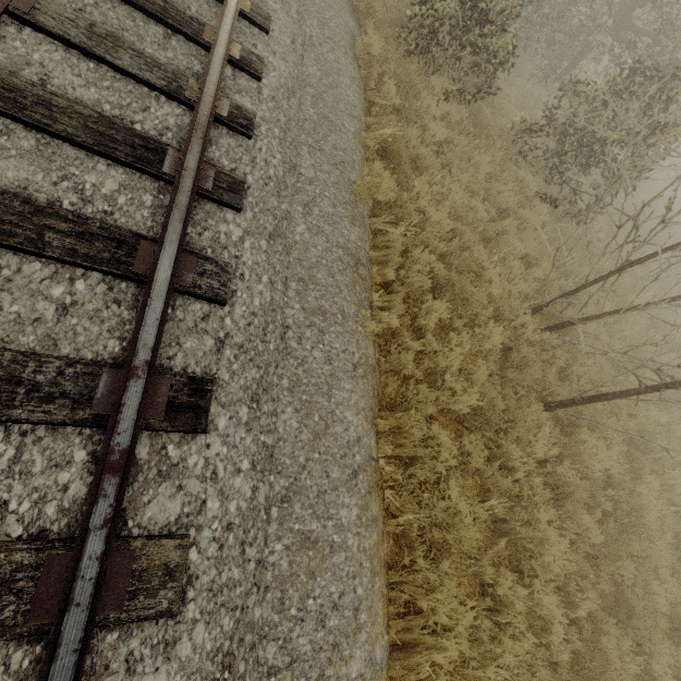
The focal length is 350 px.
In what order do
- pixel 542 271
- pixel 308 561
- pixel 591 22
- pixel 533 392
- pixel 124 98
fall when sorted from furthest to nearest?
pixel 591 22
pixel 542 271
pixel 533 392
pixel 124 98
pixel 308 561

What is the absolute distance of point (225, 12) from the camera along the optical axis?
376 cm

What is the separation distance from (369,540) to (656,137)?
9.42 meters

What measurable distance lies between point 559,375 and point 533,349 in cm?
136

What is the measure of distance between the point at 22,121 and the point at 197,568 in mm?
3222

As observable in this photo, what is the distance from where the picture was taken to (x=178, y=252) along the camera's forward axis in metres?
2.66

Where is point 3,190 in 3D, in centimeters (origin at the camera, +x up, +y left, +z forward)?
(95, 213, 221)

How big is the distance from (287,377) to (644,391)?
4973mm

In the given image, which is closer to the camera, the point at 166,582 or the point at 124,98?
the point at 166,582

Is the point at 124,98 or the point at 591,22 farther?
the point at 591,22

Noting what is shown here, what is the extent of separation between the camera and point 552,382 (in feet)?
19.4

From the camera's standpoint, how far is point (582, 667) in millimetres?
4228

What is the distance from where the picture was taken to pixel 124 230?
253cm

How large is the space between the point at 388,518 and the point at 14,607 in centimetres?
289

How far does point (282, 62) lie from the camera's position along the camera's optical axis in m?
4.43

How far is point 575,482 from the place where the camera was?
4.75 metres

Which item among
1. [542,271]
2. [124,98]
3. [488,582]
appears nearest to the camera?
[124,98]

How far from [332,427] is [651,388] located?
457 cm

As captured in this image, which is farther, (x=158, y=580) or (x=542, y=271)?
(x=542, y=271)

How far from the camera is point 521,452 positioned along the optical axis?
178 inches

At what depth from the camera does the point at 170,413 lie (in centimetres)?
227

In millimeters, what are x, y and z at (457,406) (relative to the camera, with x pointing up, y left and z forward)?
(-782, -1373, 4103)

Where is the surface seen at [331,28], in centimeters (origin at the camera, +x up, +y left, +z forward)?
(512, 14, 571)
